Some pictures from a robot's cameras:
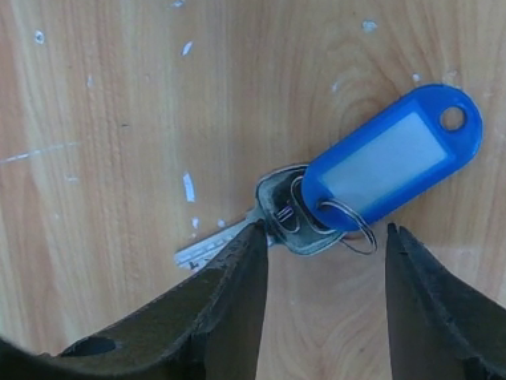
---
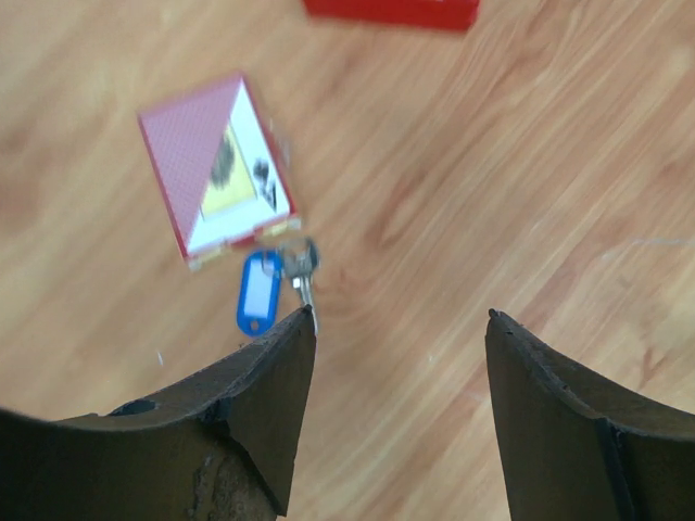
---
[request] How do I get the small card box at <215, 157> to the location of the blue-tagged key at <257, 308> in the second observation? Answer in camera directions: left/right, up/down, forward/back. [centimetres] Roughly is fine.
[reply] 2 cm to the right, then 8 cm down, then 1 cm forward
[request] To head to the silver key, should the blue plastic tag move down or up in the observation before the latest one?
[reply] down
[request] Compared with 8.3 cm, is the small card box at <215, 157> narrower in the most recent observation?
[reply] yep
